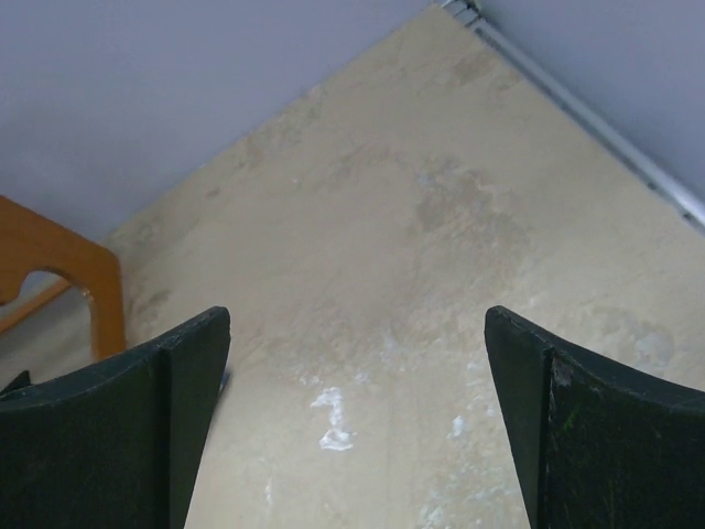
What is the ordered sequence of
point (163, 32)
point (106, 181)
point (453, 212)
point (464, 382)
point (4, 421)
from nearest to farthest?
point (4, 421) < point (464, 382) < point (453, 212) < point (163, 32) < point (106, 181)

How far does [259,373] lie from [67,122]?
0.393 metres

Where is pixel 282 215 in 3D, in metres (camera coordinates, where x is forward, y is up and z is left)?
(0.540, 0.068, 0.096)

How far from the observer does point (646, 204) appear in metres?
0.374

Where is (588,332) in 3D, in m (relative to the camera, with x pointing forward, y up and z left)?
(0.351, -0.051, -0.187)

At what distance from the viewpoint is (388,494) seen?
0.359 meters

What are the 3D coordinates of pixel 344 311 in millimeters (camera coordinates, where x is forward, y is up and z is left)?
(447, -42, 16)

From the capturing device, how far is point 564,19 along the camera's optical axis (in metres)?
0.427

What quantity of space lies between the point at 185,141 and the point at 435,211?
0.385 m

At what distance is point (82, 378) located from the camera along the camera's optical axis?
0.282 feet

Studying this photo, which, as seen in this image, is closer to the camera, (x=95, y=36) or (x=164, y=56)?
(x=95, y=36)

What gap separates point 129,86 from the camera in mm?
526

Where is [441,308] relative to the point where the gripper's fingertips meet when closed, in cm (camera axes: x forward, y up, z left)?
(25.8, -2.0, -7.8)

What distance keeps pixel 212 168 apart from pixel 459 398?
48.1 cm

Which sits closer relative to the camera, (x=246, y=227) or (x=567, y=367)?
(x=567, y=367)

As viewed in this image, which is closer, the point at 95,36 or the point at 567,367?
the point at 567,367

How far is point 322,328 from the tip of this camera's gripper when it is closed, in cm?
30.5

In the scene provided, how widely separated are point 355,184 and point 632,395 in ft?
1.506

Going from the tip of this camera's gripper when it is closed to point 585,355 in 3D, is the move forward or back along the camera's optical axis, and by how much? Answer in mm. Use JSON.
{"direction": "back", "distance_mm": 51}

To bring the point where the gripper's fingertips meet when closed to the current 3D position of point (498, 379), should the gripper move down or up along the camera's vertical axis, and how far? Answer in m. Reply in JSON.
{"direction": "down", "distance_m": 0.019}

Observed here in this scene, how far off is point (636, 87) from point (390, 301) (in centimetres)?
29.8

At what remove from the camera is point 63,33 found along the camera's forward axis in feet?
1.500

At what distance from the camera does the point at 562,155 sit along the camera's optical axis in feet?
1.389

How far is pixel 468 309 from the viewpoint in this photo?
0.397 meters

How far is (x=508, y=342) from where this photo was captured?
0.127 m

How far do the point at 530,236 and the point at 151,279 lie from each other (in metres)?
0.484

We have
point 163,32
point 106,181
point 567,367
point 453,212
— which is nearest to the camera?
point 567,367
